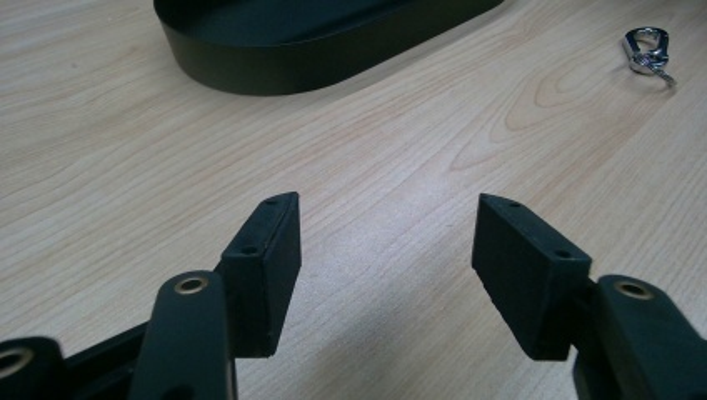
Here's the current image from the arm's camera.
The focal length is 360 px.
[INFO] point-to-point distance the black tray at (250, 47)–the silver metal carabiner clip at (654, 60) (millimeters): 241
